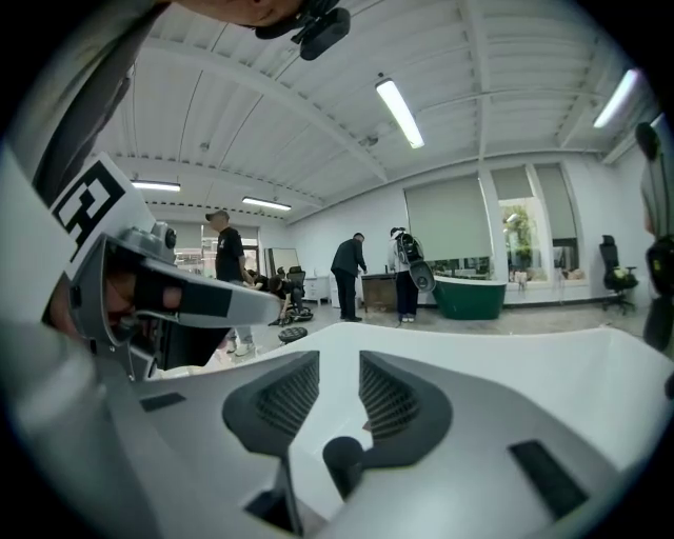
What distance separates the spot at 243,191 from the camera?
a) 3.14 metres
b) 14.73 metres
c) 6.80 metres
a) 3.14 metres
Which has the larger distance to the camera, the spot at 197,211 or the spot at 334,145?
a) the spot at 197,211
b) the spot at 334,145
a) the spot at 197,211
In this picture, how far from the camera is the spot at 225,176?
a) 1.14 metres
b) 9.43 metres
c) 4.66 metres
d) 2.30 metres
d) 2.30 metres
please estimate depth for the spot at 352,264
a) 1.13 metres
b) 2.44 metres
b) 2.44 metres
